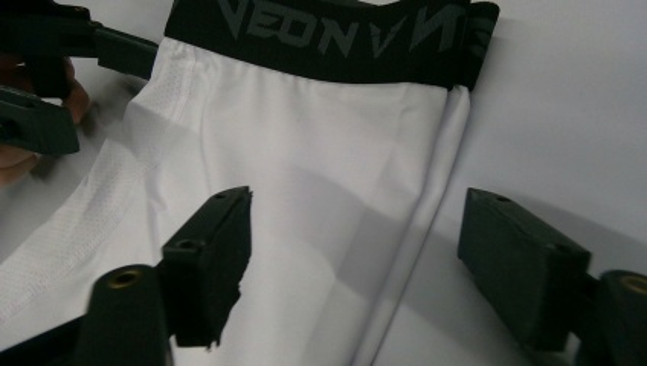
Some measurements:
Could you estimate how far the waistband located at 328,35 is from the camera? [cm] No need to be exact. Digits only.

14

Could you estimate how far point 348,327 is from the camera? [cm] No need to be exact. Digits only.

12

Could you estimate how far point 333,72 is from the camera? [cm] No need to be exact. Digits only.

14

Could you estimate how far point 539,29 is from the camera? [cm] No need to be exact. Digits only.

13

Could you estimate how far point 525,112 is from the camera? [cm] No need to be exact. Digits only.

12

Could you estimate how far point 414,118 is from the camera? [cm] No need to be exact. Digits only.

13

